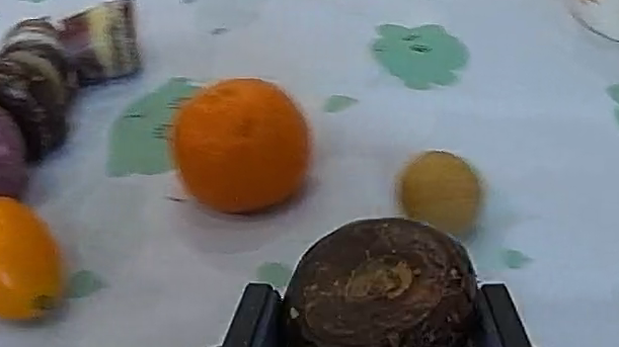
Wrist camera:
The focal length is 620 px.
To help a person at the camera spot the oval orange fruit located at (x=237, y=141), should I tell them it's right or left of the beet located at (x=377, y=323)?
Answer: left
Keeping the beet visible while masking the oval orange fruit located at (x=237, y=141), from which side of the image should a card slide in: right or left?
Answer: left
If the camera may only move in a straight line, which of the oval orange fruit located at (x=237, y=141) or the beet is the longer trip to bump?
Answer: the oval orange fruit
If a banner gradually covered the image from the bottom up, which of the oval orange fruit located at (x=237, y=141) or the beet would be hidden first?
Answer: the beet
